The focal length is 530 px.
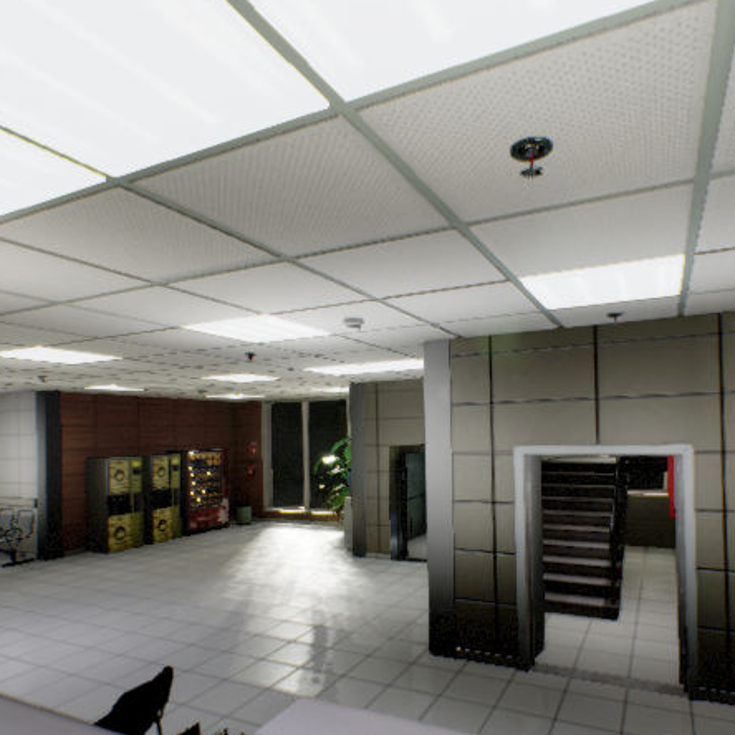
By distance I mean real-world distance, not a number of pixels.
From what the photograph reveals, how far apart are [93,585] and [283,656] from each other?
15.5 feet

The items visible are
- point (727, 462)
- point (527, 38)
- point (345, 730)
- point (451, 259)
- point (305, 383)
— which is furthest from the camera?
point (305, 383)

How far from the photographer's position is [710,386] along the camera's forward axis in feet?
14.0

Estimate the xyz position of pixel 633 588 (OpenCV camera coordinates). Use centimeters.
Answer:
(385, 321, 704)

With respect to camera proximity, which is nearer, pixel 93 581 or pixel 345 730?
pixel 345 730

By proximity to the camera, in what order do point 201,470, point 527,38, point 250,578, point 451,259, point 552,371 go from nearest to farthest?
point 527,38 → point 451,259 → point 552,371 → point 250,578 → point 201,470

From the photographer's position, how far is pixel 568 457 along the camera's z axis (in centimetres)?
1030

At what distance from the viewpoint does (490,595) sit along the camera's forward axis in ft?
16.4

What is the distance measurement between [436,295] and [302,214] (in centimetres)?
156

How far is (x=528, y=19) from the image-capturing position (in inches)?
51.8

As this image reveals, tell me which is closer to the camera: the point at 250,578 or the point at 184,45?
the point at 184,45

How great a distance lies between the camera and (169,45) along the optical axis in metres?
1.46

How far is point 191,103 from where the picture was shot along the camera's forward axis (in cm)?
168

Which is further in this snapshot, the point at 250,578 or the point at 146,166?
the point at 250,578

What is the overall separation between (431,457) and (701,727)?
3211 millimetres

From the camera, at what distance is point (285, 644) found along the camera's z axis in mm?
5670

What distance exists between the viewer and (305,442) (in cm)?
1404

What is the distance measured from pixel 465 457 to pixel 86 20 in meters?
4.57

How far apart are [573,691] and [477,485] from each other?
2.03 m

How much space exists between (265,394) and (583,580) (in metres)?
8.45

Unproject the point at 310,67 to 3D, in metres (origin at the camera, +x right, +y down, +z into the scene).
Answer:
(-0.14, -0.79, 1.53)

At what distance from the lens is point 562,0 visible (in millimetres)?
1260

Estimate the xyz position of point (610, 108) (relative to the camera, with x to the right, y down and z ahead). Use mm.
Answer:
(738, -771, 1636)
